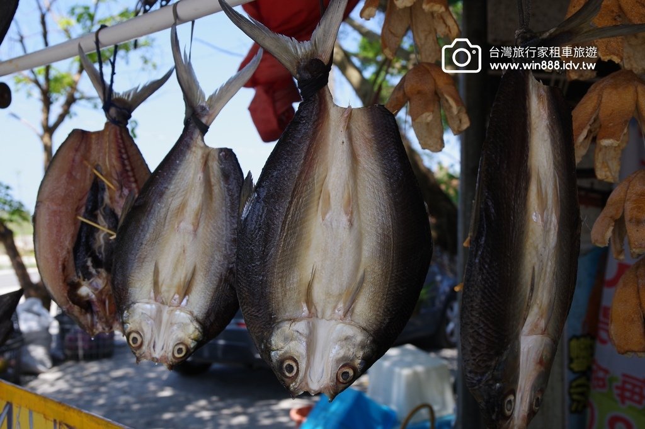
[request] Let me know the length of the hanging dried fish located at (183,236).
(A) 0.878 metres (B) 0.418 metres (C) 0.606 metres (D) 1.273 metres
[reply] B
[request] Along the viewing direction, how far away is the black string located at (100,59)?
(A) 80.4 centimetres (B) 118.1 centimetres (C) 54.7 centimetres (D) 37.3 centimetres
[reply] B
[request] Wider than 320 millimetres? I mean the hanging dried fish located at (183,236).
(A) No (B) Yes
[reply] A
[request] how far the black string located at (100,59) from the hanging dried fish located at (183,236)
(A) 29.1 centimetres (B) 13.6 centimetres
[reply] A
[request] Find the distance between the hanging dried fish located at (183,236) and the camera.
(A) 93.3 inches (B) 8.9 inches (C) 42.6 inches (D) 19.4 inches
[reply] C
